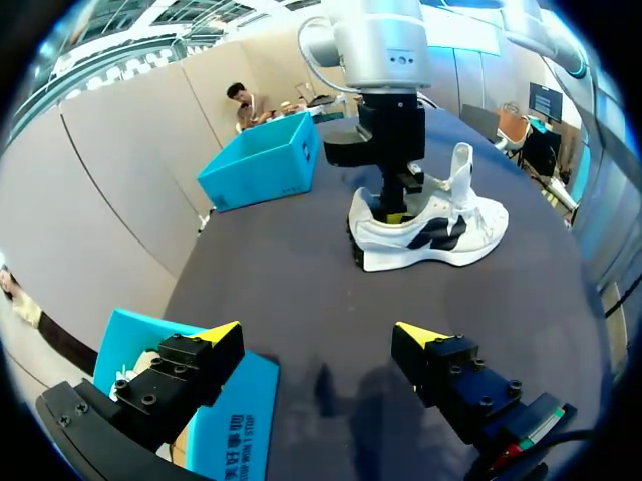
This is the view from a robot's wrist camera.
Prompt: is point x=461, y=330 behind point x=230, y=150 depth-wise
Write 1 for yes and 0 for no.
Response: 0

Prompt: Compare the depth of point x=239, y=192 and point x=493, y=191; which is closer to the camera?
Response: Point x=493, y=191.

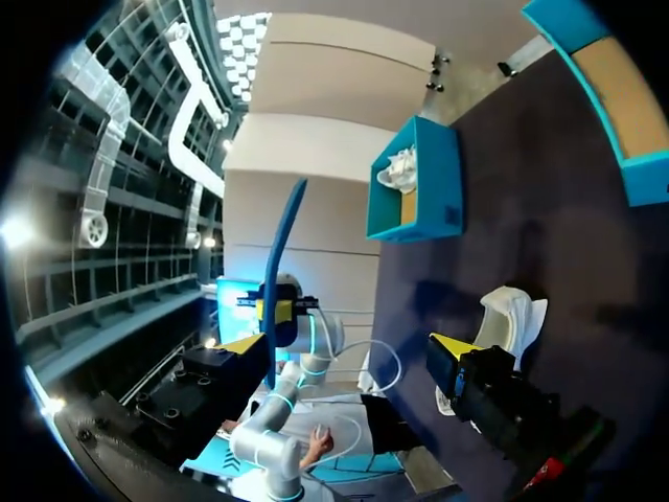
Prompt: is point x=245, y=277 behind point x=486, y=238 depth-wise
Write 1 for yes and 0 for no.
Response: 1

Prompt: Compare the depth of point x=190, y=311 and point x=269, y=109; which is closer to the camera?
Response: Point x=269, y=109.

